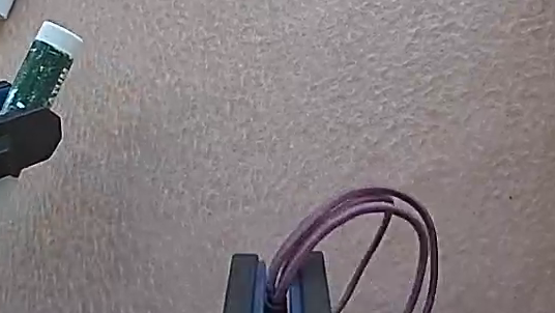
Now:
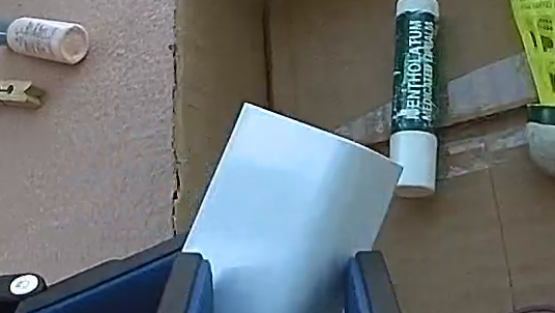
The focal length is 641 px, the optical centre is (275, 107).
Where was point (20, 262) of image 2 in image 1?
[192, 87]
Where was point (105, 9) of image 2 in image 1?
out of view
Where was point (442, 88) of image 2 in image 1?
out of view
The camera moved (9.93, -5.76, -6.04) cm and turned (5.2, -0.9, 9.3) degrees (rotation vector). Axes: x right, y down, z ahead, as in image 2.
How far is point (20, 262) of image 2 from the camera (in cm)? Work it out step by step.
Match in image 1: (192, 87)
Lens distortion: too large to triangulate
Estimated depth ≈ 29.0 cm
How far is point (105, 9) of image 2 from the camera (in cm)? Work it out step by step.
Match in image 1: out of view, so can't triangulate
Estimated depth ≈ 33.0 cm
